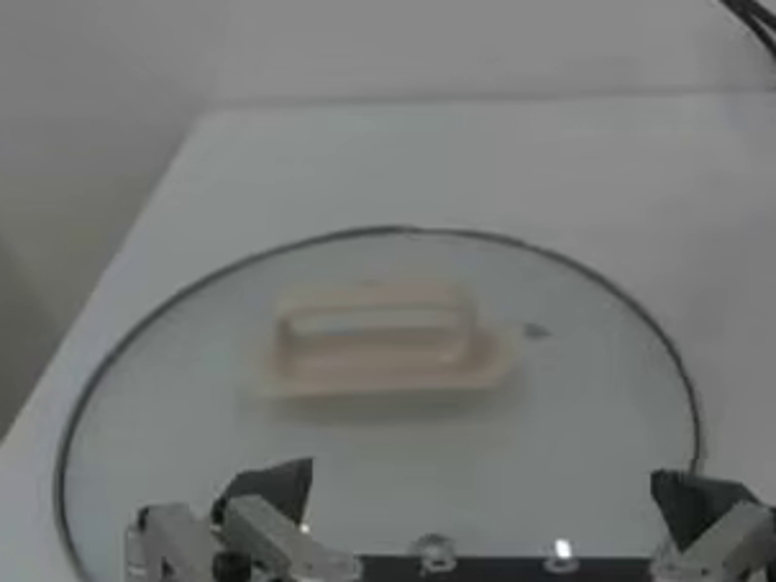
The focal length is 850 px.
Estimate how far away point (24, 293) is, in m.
0.755
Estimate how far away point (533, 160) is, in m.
0.565
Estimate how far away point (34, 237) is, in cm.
72.1
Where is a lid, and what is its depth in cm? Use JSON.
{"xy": [500, 460], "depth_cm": 35.4}
